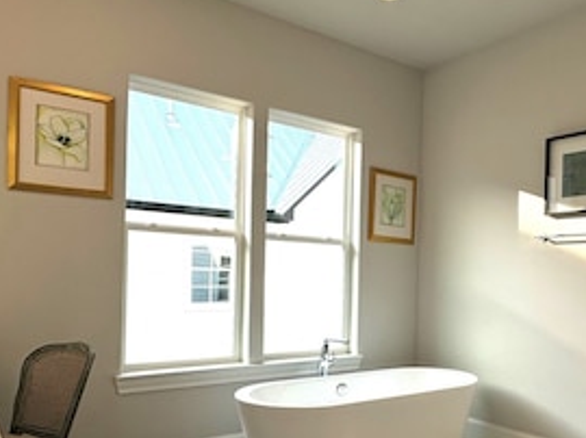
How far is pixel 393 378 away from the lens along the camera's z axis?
376cm

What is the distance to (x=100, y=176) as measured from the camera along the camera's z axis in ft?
10.9

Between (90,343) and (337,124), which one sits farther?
(337,124)

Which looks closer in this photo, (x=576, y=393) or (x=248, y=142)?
(x=576, y=393)

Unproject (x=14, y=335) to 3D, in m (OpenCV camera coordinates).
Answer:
(-1.27, 0.58, 3.06)

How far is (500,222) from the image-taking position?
3633 mm

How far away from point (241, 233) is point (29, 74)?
1302 mm

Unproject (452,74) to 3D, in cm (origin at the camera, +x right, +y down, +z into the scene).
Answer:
(118, -104, 415)

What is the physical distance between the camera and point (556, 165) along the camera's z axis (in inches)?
128

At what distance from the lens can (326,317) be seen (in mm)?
4018

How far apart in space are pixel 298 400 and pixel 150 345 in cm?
90

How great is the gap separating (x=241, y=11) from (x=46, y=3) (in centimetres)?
103

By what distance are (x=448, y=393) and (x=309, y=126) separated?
2001 mm

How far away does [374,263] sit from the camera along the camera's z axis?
4117 mm

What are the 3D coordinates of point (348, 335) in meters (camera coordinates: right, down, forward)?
(0.41, 0.83, 4.02)

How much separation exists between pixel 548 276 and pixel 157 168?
7.81 ft

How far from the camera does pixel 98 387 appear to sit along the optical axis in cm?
322

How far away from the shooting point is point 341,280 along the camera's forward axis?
4.09m

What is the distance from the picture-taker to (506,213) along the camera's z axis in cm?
359

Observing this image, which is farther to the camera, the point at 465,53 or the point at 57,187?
the point at 465,53

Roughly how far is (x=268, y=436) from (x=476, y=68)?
9.14 ft
